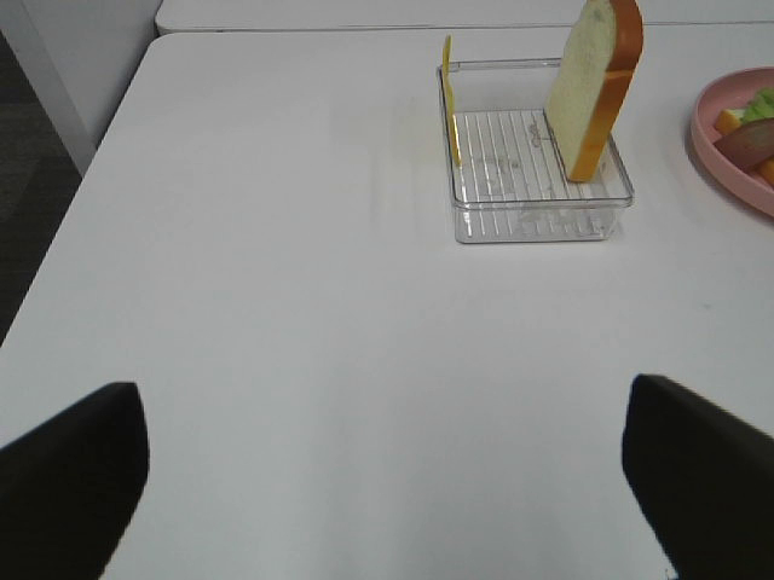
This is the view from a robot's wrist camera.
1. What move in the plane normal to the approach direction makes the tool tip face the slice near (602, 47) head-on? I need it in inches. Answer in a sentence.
Relative to where the gripper currently aims, the slice near (602, 47) lies 7in right and 3in up.
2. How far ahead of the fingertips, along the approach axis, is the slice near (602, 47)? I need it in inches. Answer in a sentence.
Ignoring sideways offset, the slice near (602, 47) is ahead of the fingertips along the gripper's pointing direction by 15in.
